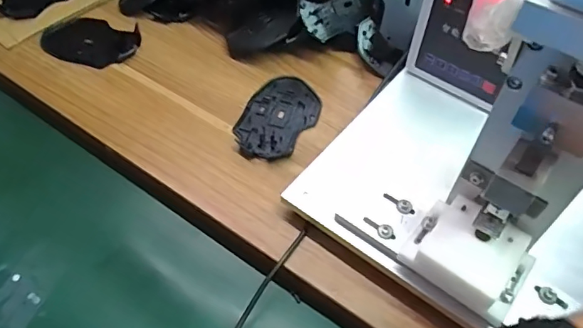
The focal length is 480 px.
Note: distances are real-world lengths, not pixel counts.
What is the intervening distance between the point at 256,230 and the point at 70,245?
0.569 feet

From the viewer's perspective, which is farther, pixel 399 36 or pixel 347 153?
pixel 399 36

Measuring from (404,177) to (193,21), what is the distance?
343mm

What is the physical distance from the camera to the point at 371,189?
41.3cm

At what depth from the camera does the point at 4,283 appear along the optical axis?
41.9 centimetres

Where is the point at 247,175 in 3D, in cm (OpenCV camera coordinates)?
(-4.1, 1.1, 45.3)

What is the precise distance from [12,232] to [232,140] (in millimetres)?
223

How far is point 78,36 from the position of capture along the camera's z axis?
1.890 ft

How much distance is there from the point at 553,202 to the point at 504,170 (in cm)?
5.9

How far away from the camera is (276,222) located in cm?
42.9

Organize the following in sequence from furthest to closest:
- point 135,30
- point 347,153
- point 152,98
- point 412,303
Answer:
1. point 135,30
2. point 152,98
3. point 347,153
4. point 412,303

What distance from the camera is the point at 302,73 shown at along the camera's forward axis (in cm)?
54.2

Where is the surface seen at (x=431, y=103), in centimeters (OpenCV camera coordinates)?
(14.1, -6.1, 48.5)

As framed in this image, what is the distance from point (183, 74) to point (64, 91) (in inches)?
5.06

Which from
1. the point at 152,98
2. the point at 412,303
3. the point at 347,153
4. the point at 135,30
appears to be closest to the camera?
the point at 412,303

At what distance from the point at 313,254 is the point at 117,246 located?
0.589 ft

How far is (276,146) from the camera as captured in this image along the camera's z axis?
47.4cm

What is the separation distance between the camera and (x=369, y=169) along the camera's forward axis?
429mm

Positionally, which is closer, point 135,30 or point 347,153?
point 347,153

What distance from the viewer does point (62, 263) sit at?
1.414ft

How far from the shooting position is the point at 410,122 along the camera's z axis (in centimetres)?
47.2

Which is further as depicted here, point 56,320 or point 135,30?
point 135,30

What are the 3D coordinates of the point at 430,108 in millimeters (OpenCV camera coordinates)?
(140, -56, 482)
